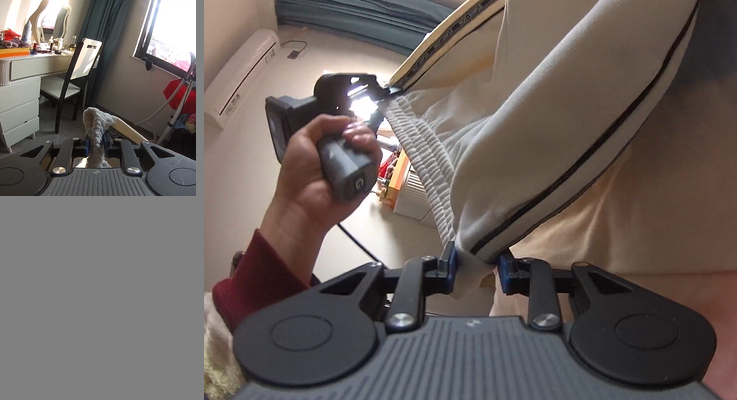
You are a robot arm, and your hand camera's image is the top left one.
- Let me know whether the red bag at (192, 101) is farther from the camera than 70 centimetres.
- Yes.
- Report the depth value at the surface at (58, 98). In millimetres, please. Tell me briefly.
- From the lens, the surface at (58, 98) is about 1052 millimetres away.
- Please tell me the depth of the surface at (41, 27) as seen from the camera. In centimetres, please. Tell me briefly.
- The surface at (41, 27) appears at a camera distance of 94.3 centimetres.
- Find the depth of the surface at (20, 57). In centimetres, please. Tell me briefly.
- From the viewpoint of this photo, the surface at (20, 57) is 61.1 centimetres away.
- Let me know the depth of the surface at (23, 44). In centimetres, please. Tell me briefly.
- Measured from the camera, the surface at (23, 44) is 68.4 centimetres away.
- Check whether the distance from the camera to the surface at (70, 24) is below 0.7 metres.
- No.
